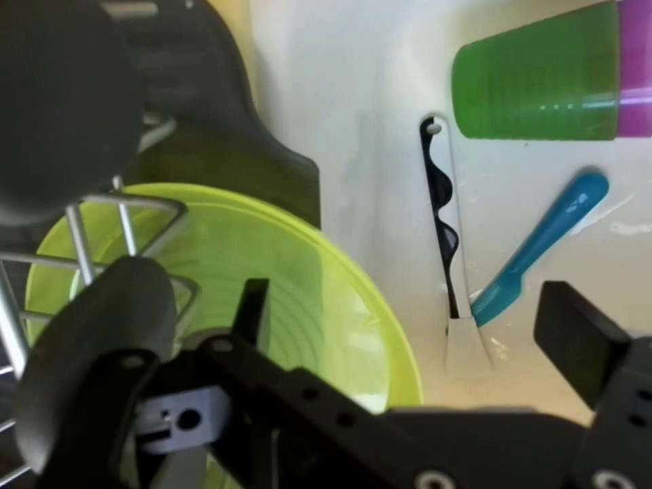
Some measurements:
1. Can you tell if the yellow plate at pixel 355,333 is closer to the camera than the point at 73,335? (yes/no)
no
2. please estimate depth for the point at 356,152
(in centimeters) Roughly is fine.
Approximately 38 centimeters.
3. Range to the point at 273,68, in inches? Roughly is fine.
Estimated at 14 inches.
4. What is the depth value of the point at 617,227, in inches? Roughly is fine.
14 inches or so.
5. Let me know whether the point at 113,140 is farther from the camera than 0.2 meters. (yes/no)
no
